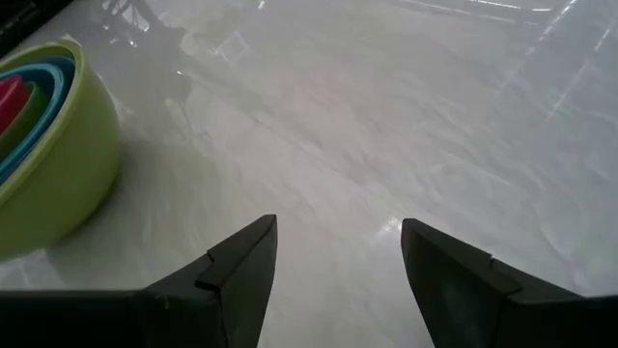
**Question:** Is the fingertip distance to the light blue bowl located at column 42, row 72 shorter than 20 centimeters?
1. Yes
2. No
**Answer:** 2

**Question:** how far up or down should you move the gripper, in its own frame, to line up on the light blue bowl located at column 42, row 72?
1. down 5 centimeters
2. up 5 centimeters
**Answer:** 2

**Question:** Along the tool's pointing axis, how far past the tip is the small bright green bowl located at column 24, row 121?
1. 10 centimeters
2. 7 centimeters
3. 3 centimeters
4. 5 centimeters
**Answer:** 1

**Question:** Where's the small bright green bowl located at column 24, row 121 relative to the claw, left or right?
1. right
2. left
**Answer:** 2

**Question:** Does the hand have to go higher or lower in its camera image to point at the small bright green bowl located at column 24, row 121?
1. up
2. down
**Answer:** 1

